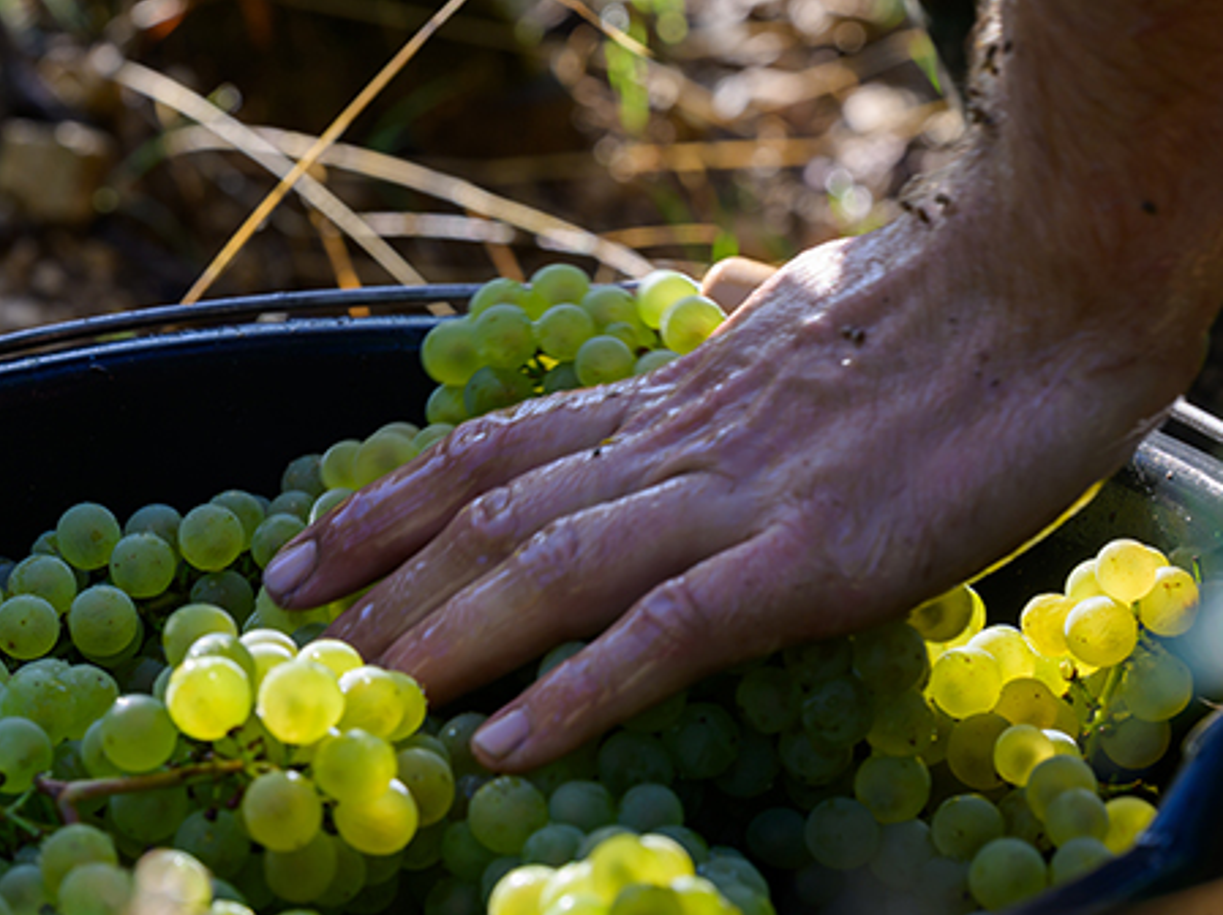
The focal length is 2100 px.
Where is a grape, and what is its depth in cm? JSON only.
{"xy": [1006, 872], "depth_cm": 36.6}
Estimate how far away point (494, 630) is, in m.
0.42
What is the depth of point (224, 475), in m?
0.54
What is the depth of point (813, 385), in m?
0.44
